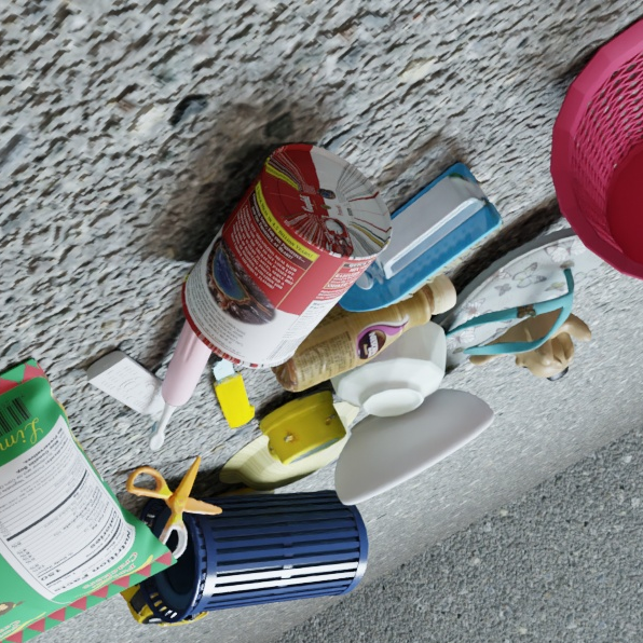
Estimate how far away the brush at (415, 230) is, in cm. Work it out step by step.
Opposite edges: (339, 304), (484, 193)
Actual span across the view ≈ 13.4 cm
Apparent span = sqrt((484 - 339)^2 + (304 - 193)^2) = 183 px
Focal length ≈ 990 px
Distance from the camera = focal length * actual span / apparent span = 990 * 13.4 / 183 = 72.5 cm
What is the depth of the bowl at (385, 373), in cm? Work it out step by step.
Opposite edges: (337, 398), (443, 331)
Actual span across the view ≈ 11.7 cm
Apparent span = sqrt((443 - 337)^2 + (398 - 331)^2) = 125 px
Distance from the camera = focal length * actual span / apparent span = 990 * 11.7 / 125 = 92.7 cm
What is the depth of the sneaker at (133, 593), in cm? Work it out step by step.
Opposite edges: (136, 621), (270, 492)
Actual span across the view ≈ 23.0 cm
Apparent span = sqrt((270 - 136)^2 + (621 - 492)^2) = 186 px
Distance from the camera = focal length * actual span / apparent span = 990 * 23.0 / 186 = 122.4 cm
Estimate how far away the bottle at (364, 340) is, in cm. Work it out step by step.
Opposite edges: (273, 372), (454, 289)
Actual span across the view ≈ 16.7 cm
Apparent span = sqrt((454 - 273)^2 + (372 - 289)^2) = 199 px
Distance from the camera = focal length * actual span / apparent span = 990 * 16.7 / 199 = 83.1 cm
